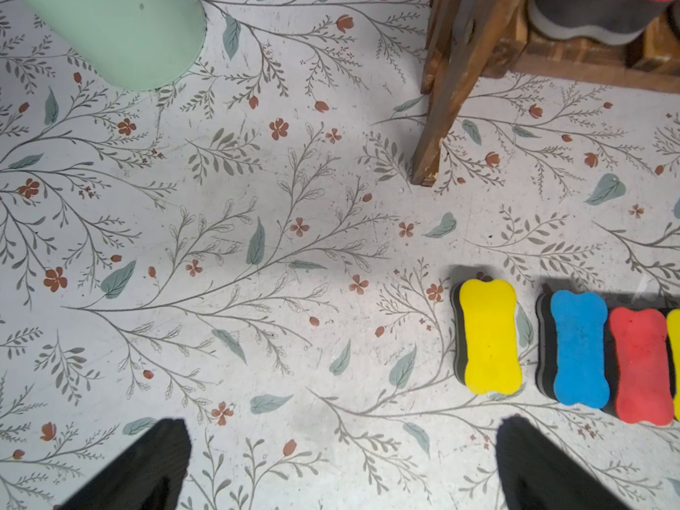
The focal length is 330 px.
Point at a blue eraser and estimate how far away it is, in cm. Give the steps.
Position in the image: (580, 312)
Edges: (557, 350), (604, 349)
Span in the image = √((604 - 557)² + (350 - 349)²) = 47 px
True span ≈ 3.1 cm
Distance = focal length · true span / span in the image = 330 · 3.1 / 47 = 21.8 cm
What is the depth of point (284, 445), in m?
0.235
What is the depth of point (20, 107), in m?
0.280
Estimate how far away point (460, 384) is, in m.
0.238
